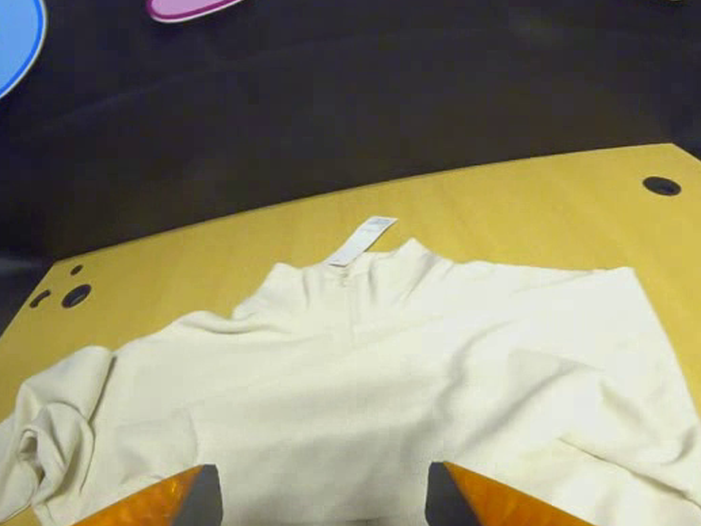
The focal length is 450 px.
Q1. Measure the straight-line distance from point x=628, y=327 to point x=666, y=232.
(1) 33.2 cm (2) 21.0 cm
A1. 2

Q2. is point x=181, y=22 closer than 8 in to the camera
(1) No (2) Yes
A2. 1

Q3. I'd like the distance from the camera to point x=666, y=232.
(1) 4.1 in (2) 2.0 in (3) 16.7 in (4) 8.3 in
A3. 3

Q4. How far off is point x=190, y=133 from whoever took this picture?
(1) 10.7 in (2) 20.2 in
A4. 2

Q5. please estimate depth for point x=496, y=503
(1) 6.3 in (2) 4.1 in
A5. 2

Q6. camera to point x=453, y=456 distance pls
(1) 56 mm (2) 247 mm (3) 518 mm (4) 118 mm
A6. 2

